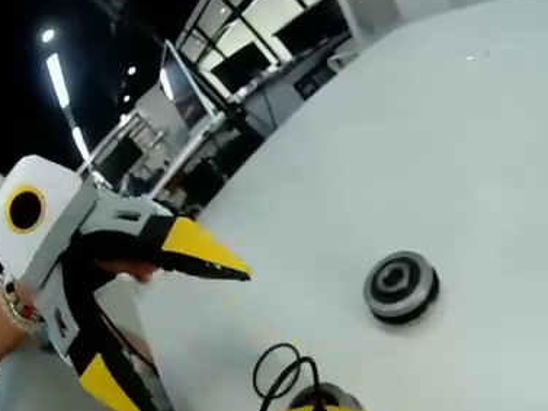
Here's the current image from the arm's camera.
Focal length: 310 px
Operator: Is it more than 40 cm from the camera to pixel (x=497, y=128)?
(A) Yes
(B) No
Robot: B
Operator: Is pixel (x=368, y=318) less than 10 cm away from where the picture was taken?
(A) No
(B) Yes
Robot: A
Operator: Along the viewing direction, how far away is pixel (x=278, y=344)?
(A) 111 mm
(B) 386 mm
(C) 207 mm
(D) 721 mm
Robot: C
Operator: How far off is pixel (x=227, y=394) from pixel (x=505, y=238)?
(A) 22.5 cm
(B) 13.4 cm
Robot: A
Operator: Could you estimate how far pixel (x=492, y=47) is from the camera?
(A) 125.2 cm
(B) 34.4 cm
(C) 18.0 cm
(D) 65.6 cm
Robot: B
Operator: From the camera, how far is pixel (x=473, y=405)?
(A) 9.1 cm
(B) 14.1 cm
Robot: A
